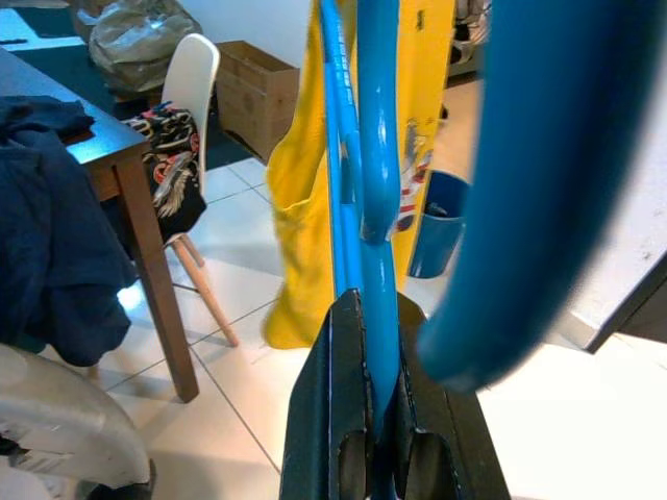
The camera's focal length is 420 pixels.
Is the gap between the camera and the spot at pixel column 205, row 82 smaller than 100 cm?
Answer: Yes.
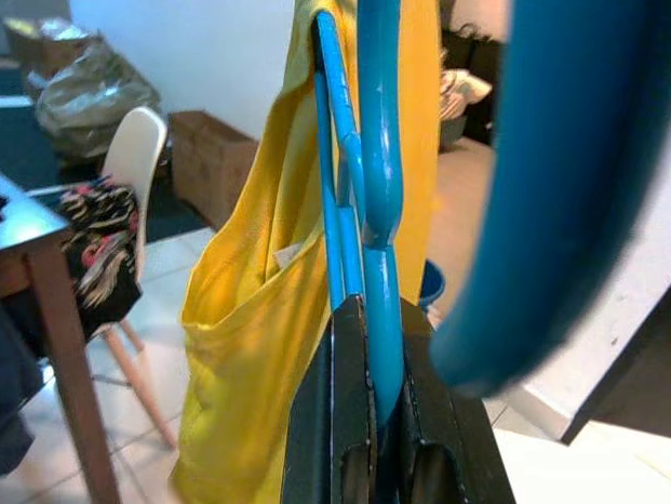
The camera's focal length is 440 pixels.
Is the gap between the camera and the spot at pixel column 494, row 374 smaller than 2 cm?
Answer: No.
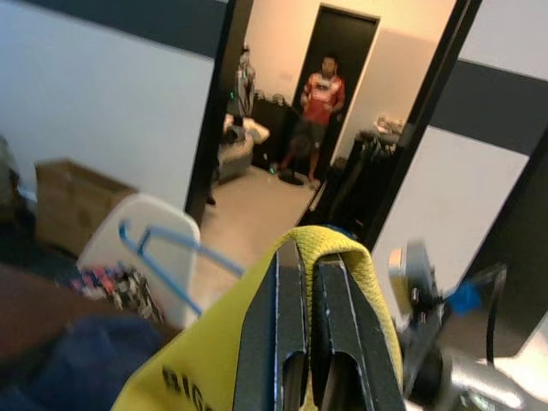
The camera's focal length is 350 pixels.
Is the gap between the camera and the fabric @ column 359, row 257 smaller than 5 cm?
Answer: No.
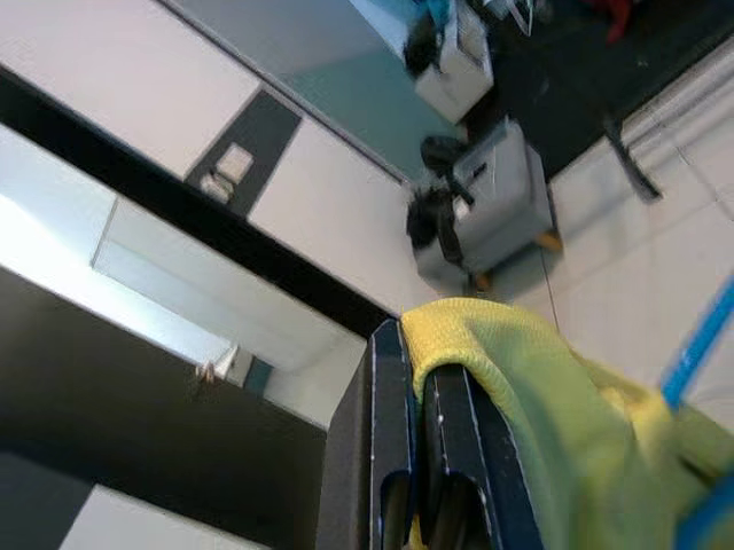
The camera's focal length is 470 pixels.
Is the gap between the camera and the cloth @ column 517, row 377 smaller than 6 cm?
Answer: No.
